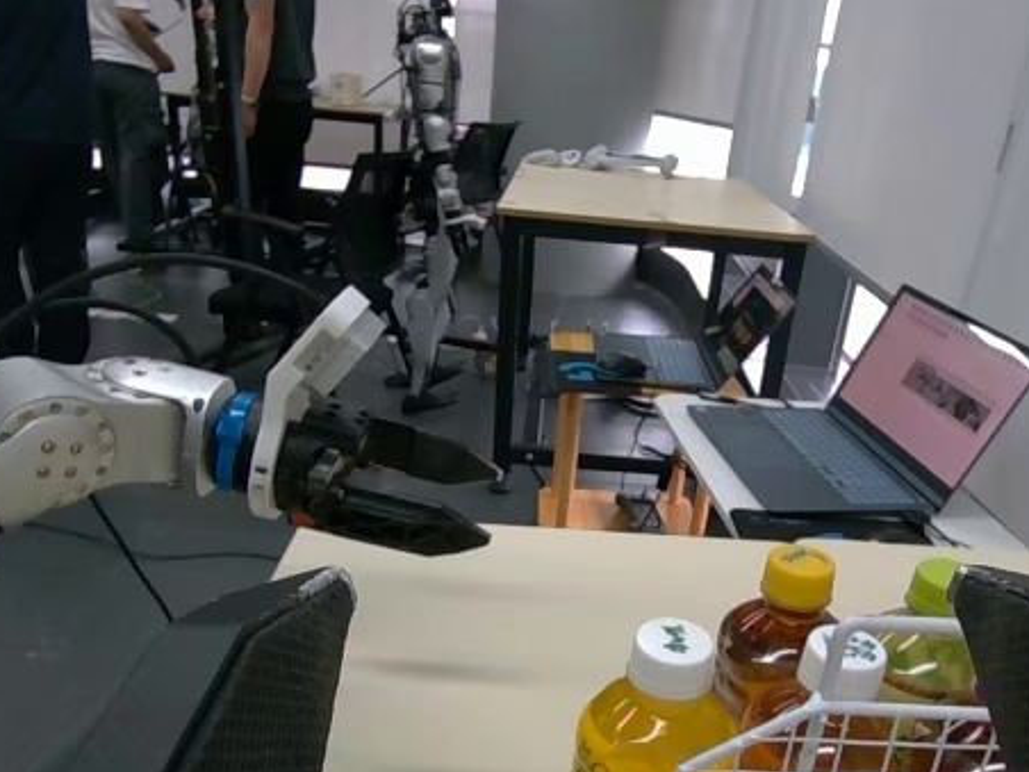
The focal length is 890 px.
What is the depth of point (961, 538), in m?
1.017
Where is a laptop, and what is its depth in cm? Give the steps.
Pixel: (939, 381)
Opposite edges: (753, 493), (1017, 344)
Size in pixels = √((1017 − 753)² + (493 − 344)²) = 303 px
True size ≈ 35.6 cm
Distance from the camera = focal length × true size / size in pixels = 890 × 35.6 / 303 = 104.6 cm
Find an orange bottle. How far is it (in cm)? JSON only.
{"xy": [761, 634], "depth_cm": 38.6}
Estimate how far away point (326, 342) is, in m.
0.389
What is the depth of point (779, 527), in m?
1.010
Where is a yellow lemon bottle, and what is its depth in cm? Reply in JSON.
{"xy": [656, 718], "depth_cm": 32.3}
